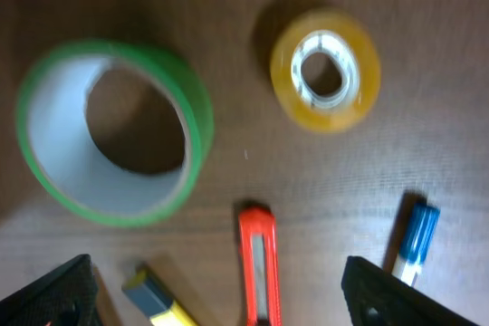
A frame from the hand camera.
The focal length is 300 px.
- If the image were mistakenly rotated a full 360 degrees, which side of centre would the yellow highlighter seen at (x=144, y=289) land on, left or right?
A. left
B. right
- A
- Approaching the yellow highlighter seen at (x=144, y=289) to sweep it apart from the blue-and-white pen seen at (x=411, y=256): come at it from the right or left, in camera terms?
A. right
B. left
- A
